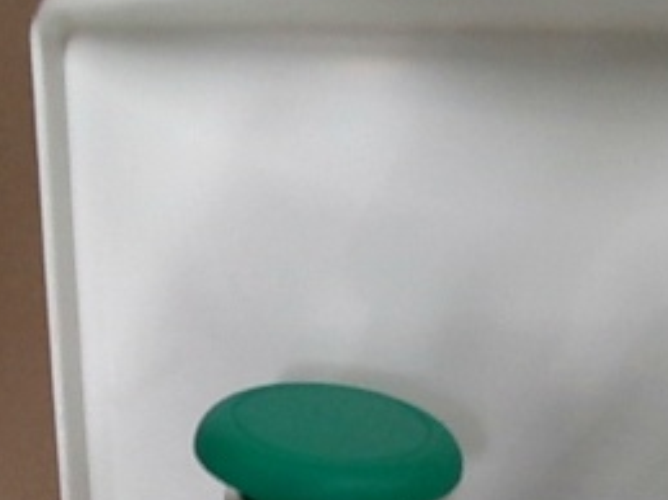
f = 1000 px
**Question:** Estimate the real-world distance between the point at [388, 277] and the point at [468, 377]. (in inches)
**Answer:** approx. 1.0 in

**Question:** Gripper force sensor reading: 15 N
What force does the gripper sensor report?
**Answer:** The gripper sensor reports a force of 15 N.

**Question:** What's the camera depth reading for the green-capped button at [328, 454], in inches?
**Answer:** approx. 5.4 in

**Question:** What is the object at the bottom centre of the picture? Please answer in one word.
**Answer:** Button

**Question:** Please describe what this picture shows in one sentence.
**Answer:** The picture shows a green, rounded push button in front of a pale, smooth panel with a raised edge, with a brown surface visible along the left side.

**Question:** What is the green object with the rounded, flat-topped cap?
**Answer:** It appears to be a push button.

